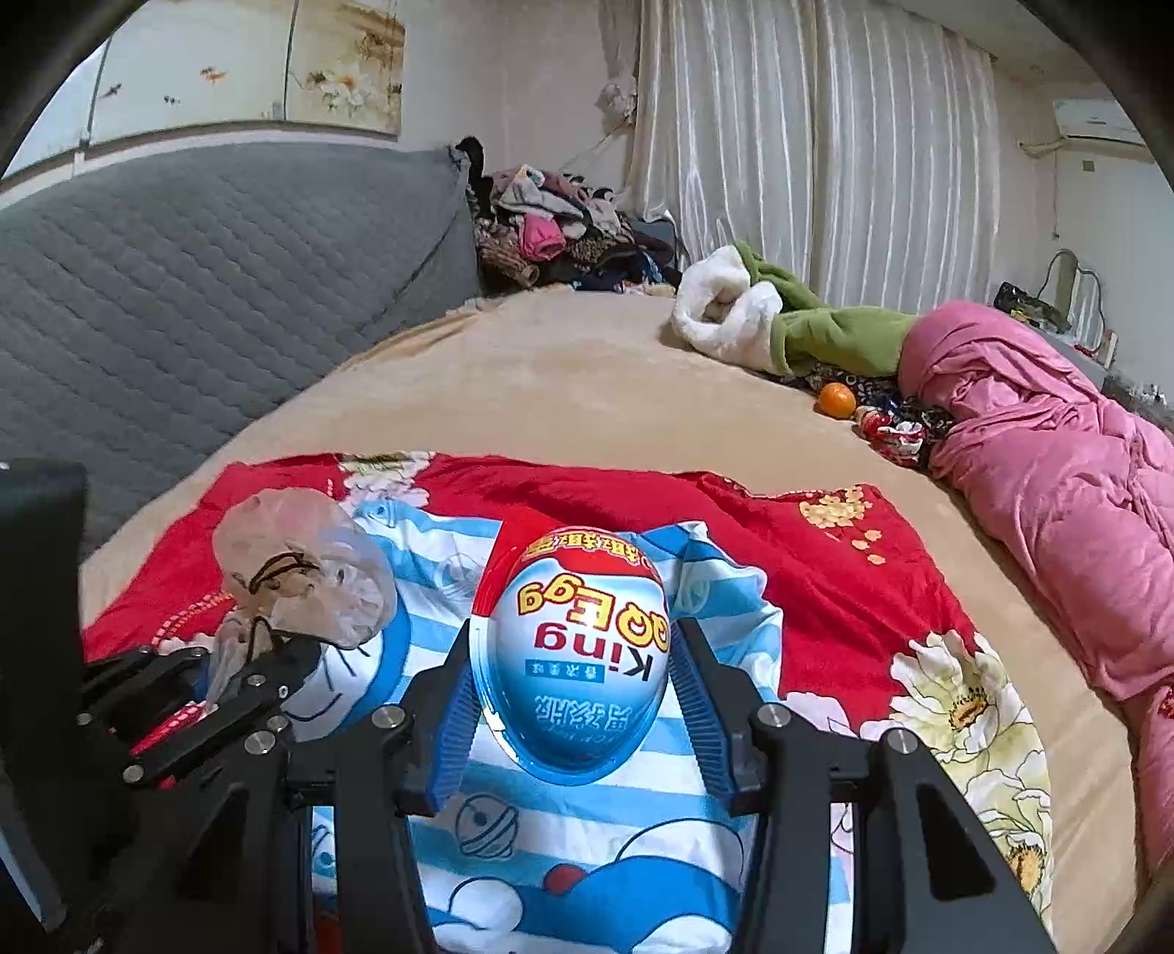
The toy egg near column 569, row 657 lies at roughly 9 centimetres from the camera.
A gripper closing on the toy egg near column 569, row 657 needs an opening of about 4 centimetres.
